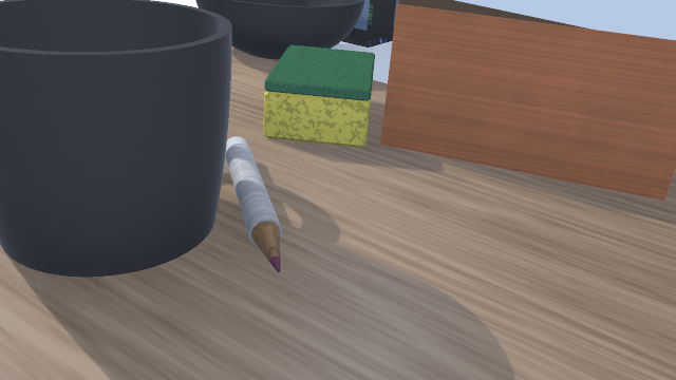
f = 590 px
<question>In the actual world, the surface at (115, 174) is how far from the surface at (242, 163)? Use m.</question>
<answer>0.088</answer>
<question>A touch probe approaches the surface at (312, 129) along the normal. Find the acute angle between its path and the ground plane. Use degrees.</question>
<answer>0</answer>
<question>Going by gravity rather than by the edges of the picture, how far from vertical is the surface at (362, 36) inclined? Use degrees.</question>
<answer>0</answer>
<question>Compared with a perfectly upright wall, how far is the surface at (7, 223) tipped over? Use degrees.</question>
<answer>8</answer>
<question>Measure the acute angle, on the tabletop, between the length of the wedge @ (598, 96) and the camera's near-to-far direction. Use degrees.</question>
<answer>73</answer>
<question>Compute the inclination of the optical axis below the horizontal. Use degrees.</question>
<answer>26</answer>
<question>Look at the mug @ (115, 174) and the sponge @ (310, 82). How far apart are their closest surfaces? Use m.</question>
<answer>0.044</answer>
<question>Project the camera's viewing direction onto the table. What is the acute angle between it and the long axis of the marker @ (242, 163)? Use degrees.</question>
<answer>18</answer>
